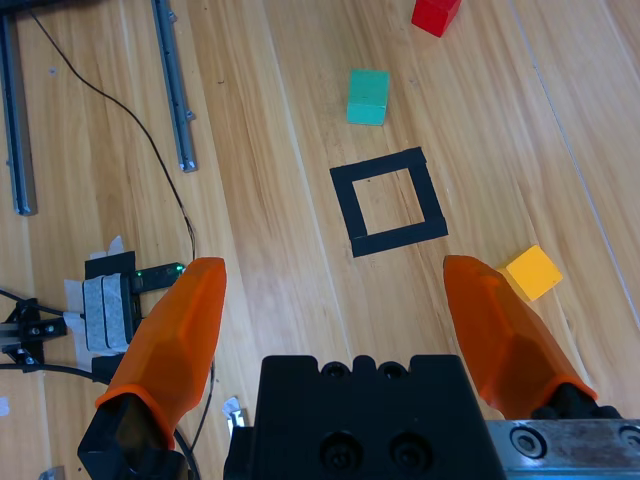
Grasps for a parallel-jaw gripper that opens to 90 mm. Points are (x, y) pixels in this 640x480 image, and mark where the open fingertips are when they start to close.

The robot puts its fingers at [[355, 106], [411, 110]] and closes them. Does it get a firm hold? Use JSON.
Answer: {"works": false, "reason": "finger_hits_object"}

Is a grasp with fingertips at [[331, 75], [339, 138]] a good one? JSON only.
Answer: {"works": false, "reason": "slips"}

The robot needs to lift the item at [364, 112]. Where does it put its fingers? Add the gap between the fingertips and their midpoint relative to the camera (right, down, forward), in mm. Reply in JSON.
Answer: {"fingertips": [[339, 101], [394, 106]], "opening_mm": 61, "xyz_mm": [52, -159, 430]}

